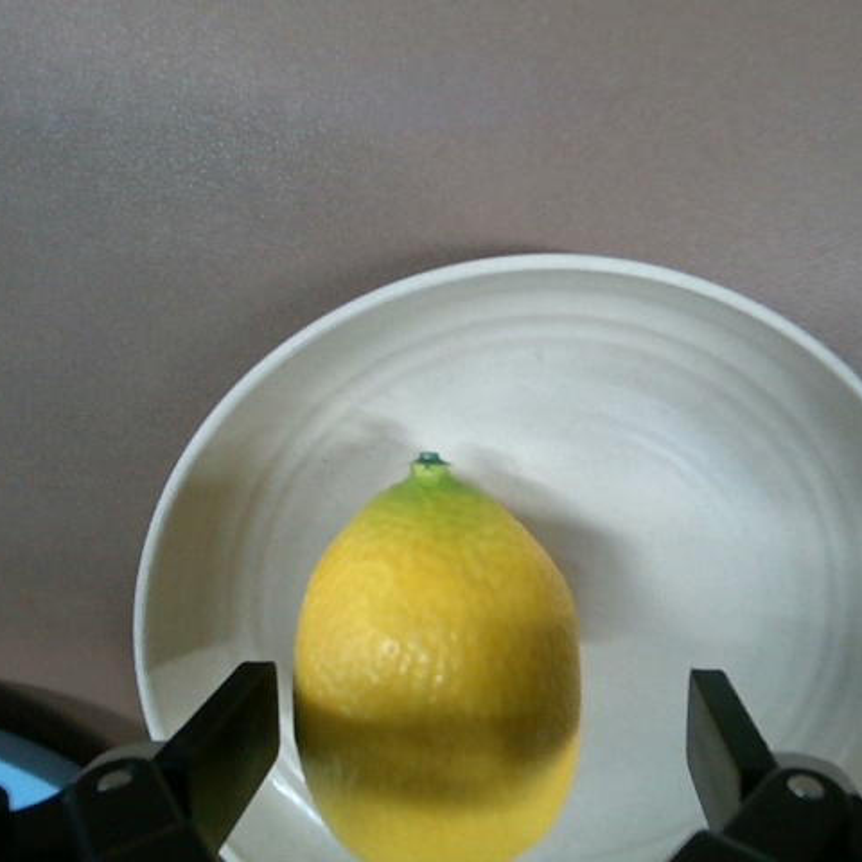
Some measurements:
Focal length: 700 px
Q1. gap between jaw tips and the cream plate @ x=810, y=451? Tell me briefly.
A1. About 0.098 meters.

